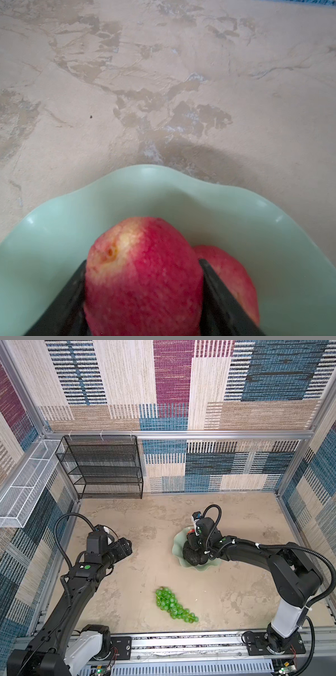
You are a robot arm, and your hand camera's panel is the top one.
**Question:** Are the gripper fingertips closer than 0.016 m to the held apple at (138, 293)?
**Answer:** No.

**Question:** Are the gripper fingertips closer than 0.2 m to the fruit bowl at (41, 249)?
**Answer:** Yes.

